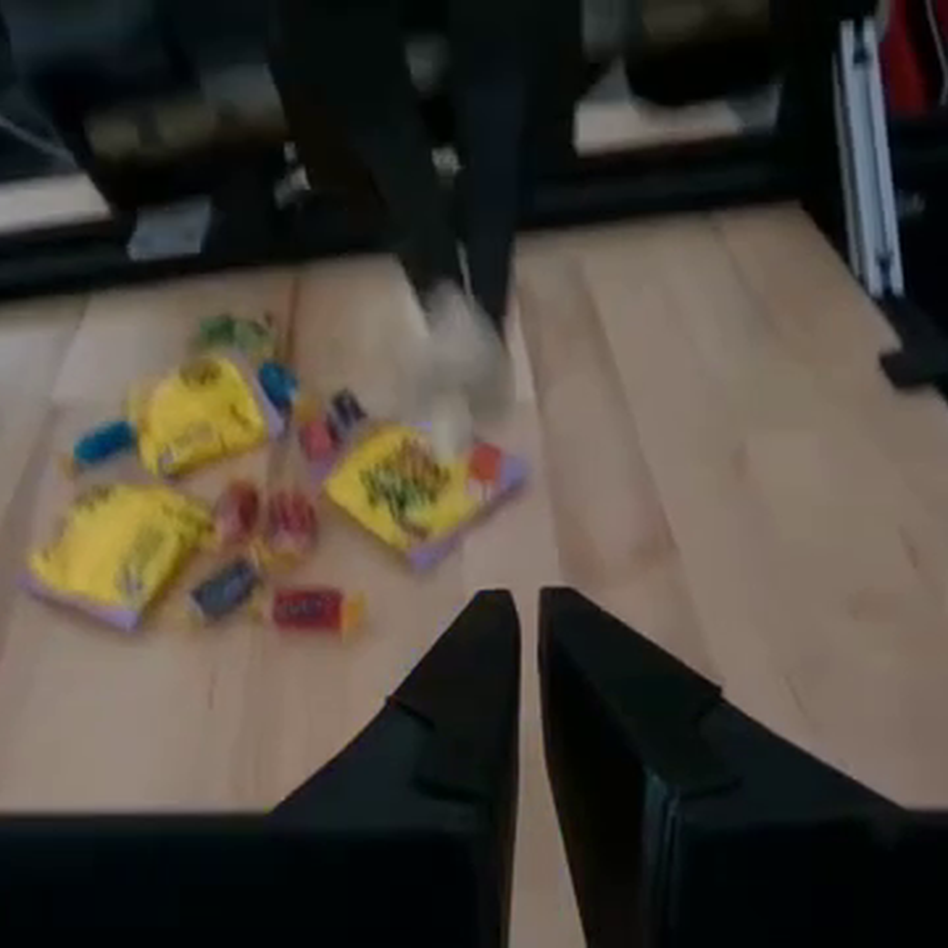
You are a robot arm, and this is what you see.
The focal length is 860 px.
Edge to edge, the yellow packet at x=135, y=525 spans 70 millimetres.
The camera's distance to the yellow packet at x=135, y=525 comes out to 397 millimetres.
